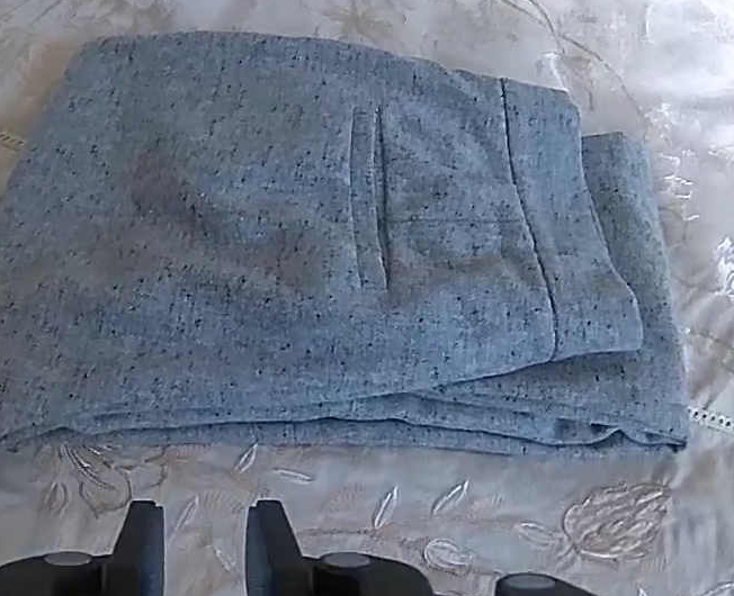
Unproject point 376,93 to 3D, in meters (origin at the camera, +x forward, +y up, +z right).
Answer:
(0.391, 0.097, 0.006)

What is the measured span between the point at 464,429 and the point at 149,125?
7.79 inches

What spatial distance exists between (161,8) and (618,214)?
11.43 inches

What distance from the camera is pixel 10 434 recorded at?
0.924 feet

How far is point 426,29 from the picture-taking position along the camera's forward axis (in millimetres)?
491

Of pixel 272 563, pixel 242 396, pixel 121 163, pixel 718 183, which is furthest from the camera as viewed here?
pixel 718 183

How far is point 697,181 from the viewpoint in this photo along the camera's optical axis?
45.0 cm

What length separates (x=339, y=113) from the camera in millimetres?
382

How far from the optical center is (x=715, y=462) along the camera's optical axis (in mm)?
350

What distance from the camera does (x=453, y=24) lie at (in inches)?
19.66

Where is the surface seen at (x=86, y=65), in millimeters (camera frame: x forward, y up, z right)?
(405, 122, -142)

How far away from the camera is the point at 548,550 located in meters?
0.324

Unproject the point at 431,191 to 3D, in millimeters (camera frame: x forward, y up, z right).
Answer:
(363, 46, 29)

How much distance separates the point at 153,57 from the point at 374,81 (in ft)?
0.370

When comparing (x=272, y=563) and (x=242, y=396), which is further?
(x=242, y=396)

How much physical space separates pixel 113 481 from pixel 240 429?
5.5cm

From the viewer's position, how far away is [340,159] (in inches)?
14.40

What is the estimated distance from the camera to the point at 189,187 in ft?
1.148

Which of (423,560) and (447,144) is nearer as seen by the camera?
(423,560)

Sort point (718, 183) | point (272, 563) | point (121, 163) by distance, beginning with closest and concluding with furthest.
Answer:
point (272, 563)
point (121, 163)
point (718, 183)

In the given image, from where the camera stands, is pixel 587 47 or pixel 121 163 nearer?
pixel 121 163

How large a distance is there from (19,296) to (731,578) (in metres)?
0.316

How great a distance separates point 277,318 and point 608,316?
0.449 ft
